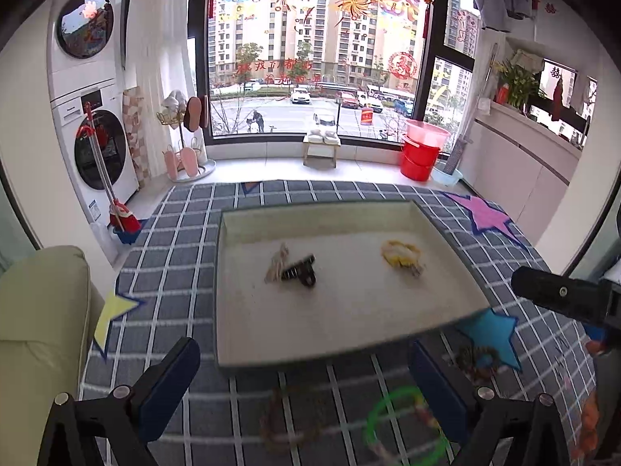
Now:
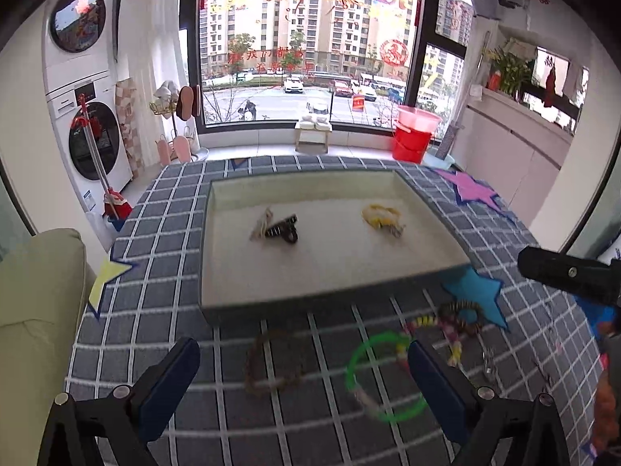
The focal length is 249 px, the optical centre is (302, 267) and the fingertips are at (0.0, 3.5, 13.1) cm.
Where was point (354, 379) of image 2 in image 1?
[373, 435]
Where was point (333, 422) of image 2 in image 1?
out of view
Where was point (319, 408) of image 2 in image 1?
[338, 461]
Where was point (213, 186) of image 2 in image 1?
[224, 217]
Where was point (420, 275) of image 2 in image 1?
[441, 325]
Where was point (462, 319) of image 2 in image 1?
[479, 368]
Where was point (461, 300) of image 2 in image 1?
[478, 345]
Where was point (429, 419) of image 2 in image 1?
out of view
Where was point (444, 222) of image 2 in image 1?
[461, 257]
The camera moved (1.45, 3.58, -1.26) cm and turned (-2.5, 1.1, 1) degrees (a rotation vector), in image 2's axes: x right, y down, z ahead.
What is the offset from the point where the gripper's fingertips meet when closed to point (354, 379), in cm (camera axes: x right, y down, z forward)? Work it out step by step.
Same point in image 1: (373, 435)
Lens distortion: too large to triangulate
Estimated depth: about 18.3 cm
Right of the camera: about 4.2 cm
Down from the camera: about 9.0 cm
Offset = (right, down, depth) - fingertips = (4.2, 9.0, 18.3) - (0.0, 3.5, 13.1) = (4.2, 5.5, 5.2) cm
Between the fingers? no
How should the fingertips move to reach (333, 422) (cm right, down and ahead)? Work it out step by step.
Same point in image 1: out of view, so can't triangulate
Estimated depth: about 16.0 cm
Right of the camera: about 2.3 cm
Down from the camera: about 11.6 cm
Offset = (right, down, depth) - fingertips = (2.3, 11.6, 16.0) - (0.0, 3.5, 13.1) = (2.3, 8.1, 2.9) cm
Between the fingers? no
